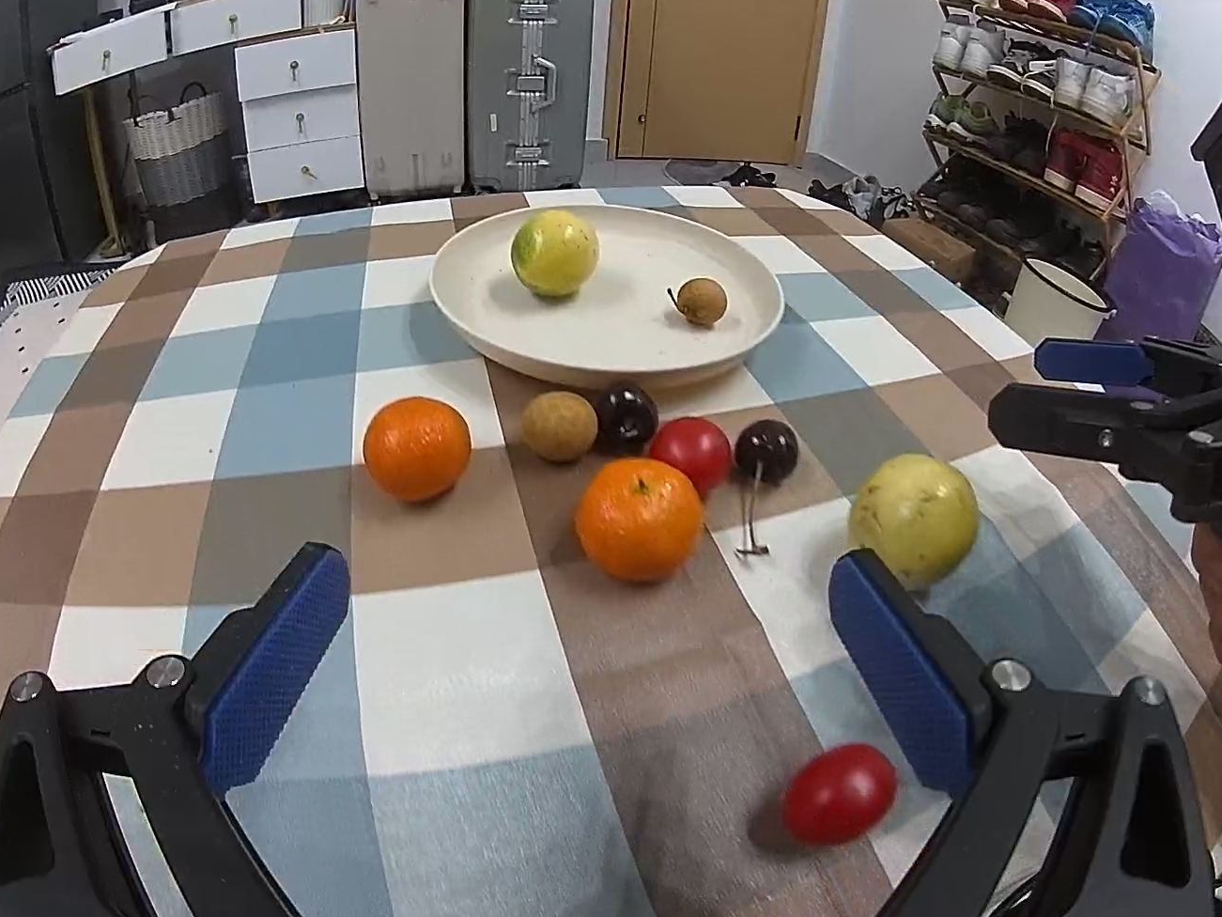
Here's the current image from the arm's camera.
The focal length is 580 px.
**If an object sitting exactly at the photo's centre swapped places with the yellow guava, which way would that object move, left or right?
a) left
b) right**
b

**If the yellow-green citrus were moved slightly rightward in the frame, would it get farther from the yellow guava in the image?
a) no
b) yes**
a

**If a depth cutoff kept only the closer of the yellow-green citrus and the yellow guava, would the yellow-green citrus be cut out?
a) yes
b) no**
a

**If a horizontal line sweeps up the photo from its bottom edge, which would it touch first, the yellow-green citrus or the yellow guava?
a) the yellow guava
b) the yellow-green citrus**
a

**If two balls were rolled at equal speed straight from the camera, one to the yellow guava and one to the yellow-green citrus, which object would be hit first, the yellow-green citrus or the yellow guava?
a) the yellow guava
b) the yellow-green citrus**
a

